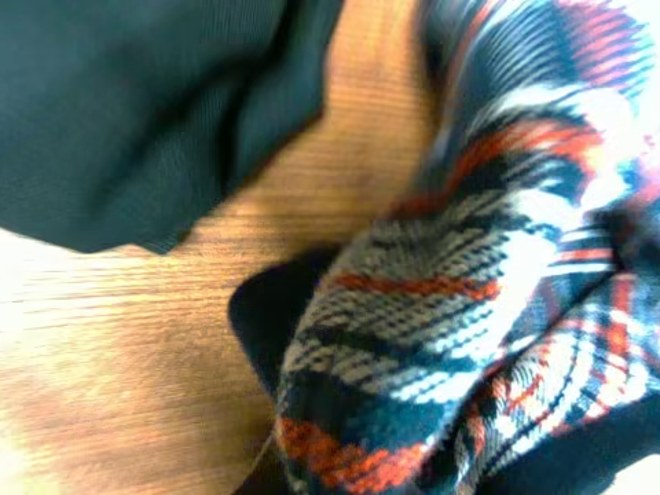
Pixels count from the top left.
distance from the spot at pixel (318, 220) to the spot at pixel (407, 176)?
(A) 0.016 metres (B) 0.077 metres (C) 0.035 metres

C

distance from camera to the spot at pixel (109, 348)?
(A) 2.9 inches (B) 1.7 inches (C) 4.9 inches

C

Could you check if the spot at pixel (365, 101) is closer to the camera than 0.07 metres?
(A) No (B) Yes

A

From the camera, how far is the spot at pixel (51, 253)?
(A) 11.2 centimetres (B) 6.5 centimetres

A

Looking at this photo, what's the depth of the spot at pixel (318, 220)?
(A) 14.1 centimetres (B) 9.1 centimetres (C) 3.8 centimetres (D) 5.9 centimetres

A

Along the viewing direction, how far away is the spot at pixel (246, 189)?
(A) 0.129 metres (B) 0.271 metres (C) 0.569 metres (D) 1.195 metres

A

